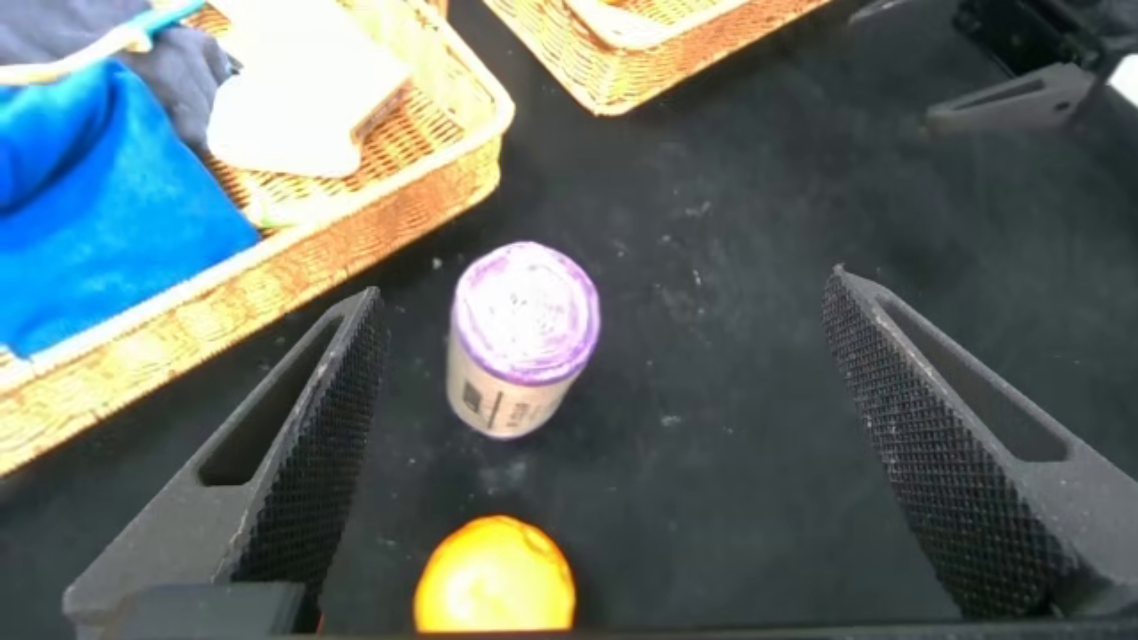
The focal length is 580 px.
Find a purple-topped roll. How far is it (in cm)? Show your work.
Position in the image: (527, 310)
Edge pixels: (450, 334), (595, 347)
Span in pixels = √((595 − 450)² + (347 − 334)²) = 146 px
True span ≈ 6.0 cm
Distance = focal length × true span / span in pixels = 580 × 6.0 / 146 = 23.8 cm
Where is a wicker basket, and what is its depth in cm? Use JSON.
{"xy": [424, 176], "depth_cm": 31.8}
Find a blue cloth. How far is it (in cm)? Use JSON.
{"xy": [120, 219], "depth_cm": 27.4}
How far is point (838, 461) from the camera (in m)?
0.361
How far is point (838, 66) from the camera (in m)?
0.526
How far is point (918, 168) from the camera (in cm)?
49.1
